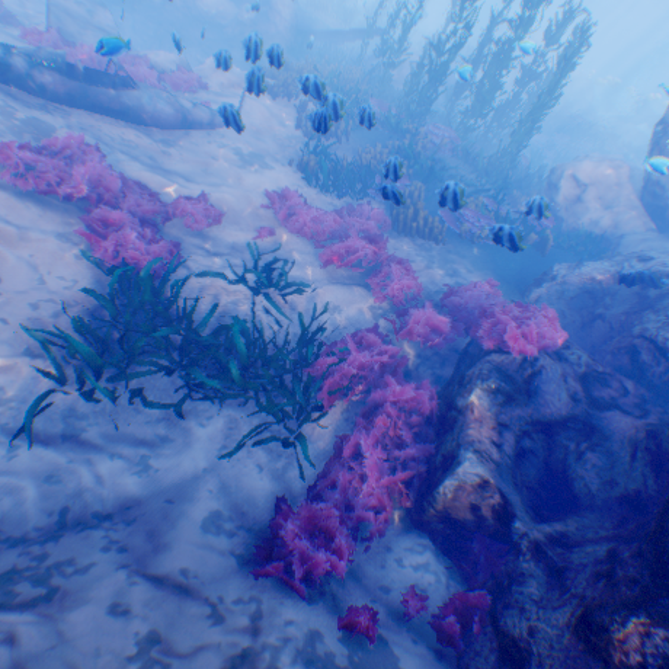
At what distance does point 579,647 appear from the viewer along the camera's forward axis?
408 centimetres

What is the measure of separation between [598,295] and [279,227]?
7258 mm

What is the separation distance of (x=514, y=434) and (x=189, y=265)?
6176 mm

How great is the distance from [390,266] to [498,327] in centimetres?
309

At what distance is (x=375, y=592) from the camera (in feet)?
18.0

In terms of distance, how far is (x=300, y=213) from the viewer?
10575 millimetres

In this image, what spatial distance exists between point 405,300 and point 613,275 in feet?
16.0

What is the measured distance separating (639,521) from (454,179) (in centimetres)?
1173

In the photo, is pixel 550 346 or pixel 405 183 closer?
pixel 550 346

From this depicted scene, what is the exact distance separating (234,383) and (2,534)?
315cm

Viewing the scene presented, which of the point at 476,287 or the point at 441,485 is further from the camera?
the point at 476,287

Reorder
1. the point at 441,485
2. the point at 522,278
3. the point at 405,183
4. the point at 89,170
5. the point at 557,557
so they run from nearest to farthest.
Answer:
the point at 557,557
the point at 441,485
the point at 89,170
the point at 522,278
the point at 405,183

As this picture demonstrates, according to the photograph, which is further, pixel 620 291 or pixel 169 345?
pixel 620 291

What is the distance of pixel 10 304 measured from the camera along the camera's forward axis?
649cm

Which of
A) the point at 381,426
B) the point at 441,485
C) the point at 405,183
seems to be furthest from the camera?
the point at 405,183

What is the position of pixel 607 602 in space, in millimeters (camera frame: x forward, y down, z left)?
(4111, 2238, -2304)

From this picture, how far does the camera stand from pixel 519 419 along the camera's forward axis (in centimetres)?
657

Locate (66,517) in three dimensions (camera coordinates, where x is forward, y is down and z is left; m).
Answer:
(5.12, 1.87, 2.79)

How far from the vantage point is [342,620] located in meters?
4.50

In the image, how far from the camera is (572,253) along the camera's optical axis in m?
13.6

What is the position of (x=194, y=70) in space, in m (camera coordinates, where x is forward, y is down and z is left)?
(15.31, -9.11, 4.83)

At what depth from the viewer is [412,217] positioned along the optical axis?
12.0 metres

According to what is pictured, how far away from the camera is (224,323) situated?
7.25 m
